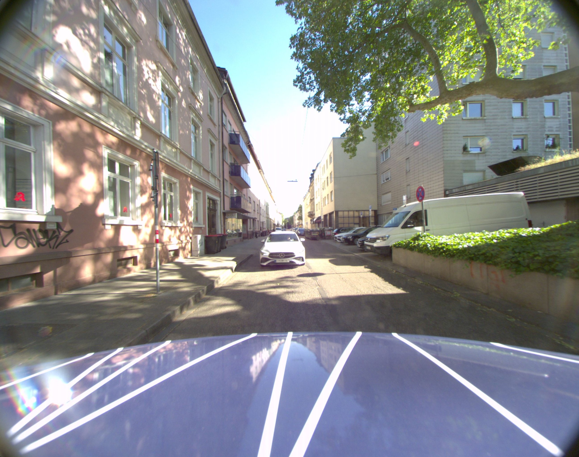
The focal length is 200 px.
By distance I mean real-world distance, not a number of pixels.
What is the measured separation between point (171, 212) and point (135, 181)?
2790 millimetres

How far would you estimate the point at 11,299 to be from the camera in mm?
3680

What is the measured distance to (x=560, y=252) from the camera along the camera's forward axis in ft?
12.6

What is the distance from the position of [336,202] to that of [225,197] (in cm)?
1658

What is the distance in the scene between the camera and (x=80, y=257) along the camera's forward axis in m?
4.77

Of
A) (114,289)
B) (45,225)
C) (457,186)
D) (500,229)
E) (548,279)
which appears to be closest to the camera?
(548,279)

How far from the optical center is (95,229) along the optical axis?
17.1ft

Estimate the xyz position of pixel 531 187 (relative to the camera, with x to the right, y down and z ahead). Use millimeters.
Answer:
(12509, -2262, 10549)

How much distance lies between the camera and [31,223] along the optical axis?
12.9 ft

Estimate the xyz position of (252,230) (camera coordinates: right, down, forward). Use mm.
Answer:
(-5272, -82, 28323)

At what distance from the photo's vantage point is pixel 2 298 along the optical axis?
3.55m

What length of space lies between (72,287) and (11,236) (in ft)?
4.95

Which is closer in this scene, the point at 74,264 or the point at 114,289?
the point at 74,264

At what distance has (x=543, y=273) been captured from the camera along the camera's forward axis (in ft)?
11.1

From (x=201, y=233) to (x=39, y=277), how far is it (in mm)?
7650

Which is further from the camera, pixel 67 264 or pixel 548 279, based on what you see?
pixel 67 264

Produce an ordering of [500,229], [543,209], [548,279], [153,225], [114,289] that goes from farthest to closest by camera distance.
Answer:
[543,209] > [500,229] > [153,225] > [114,289] > [548,279]

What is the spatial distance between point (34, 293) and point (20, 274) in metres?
0.51

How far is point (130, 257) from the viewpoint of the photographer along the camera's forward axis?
6.27 metres

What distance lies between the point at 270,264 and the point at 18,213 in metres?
6.04

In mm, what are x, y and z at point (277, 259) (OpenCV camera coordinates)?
(-490, 1065, 7480)

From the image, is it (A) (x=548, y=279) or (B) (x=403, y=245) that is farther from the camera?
(B) (x=403, y=245)

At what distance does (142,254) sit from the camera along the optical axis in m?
6.80
